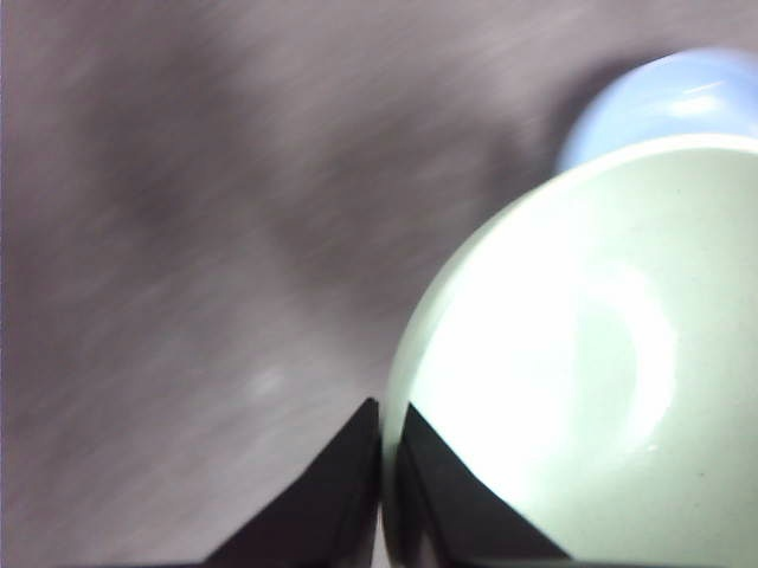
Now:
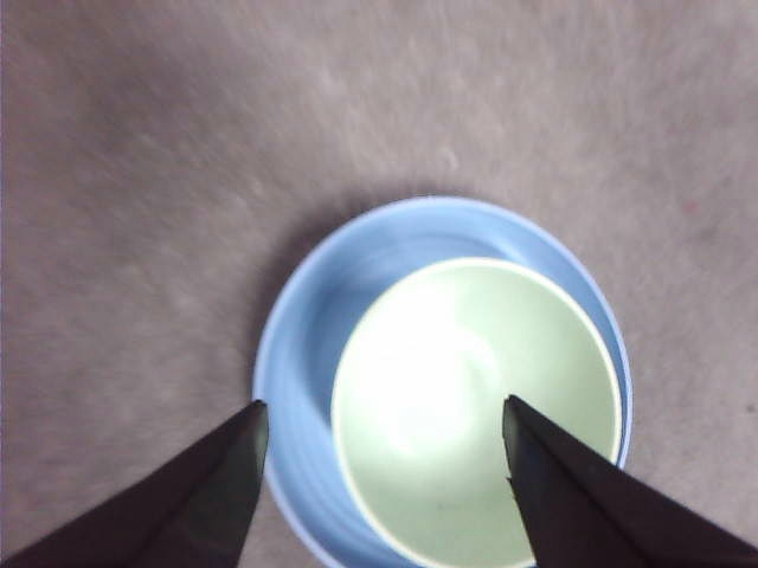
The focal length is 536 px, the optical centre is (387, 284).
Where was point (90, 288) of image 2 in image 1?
[414, 51]
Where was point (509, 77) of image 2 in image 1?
out of view
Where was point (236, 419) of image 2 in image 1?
on the gripper
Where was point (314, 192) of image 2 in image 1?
[610, 35]
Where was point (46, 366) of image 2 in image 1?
[365, 106]
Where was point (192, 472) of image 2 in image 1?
on the gripper
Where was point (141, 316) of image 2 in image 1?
[449, 92]
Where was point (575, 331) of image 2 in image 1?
out of view
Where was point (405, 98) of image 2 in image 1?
out of view
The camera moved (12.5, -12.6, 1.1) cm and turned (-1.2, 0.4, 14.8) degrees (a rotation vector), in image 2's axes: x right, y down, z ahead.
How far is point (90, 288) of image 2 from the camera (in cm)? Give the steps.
Same point in image 1: (414, 51)
Lens distortion: small
With the camera's turn undone = (414, 51) rotated by (1.2, -0.4, -14.8) degrees = (348, 39)
Disparity in x = 348 − 90 = 258 px
Pixels from centre = 348 − 387 = -39 px
Depth = (focal length × move right − pixels from centre × move ahead) / disparity = (536 × 12.5 − (-39) × 1.1) / 258 = (6700 − (-42.9)) / 258 = 6742.9 / 258 = 26.1 cm
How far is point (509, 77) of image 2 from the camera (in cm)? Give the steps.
Same point in image 1: out of view, so can't triangulate
Estimated depth ≈ 34.0 cm
